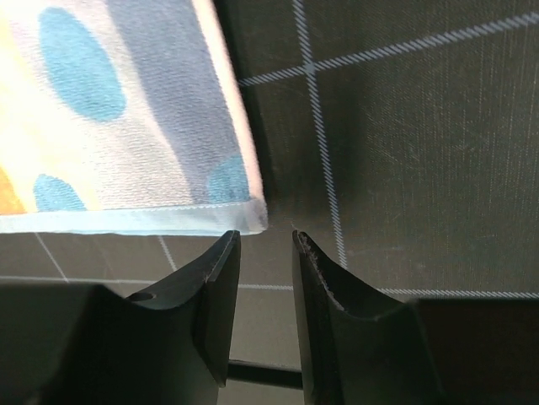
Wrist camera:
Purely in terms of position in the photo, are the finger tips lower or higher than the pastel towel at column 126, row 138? Lower.
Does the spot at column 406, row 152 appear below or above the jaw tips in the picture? Above.
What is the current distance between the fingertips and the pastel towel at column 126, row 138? Around 8.2 cm.
